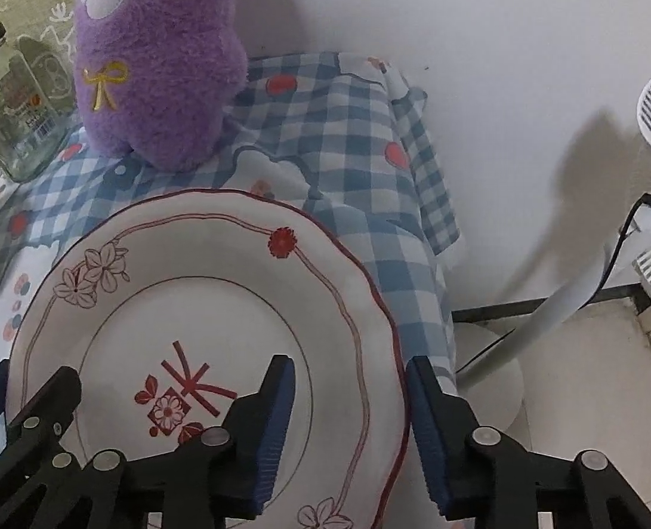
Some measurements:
Q: Which one is deeper in the image, the spot at x=298, y=397 or the spot at x=640, y=211?
A: The spot at x=640, y=211 is deeper.
Q: Which one is deeper in the image, the spot at x=394, y=335 or the spot at x=511, y=319?
A: The spot at x=511, y=319 is deeper.
Q: Which one is deeper in the image, the spot at x=345, y=180 or the spot at x=434, y=79?
A: The spot at x=434, y=79 is deeper.
Q: At what distance from the camera does the spot at x=45, y=199 appear?
A: That's 9.0 inches.
Q: What's the 3D distance the spot at x=394, y=335 to the spot at x=640, y=211?
A: Somewhere around 11.5 inches.
Q: The spot at x=345, y=180 is how far from the spot at x=298, y=397?
A: ~4.5 inches
Q: How far off is the spot at x=511, y=319 from the spot at x=434, y=79?
A: roughly 29.9 inches
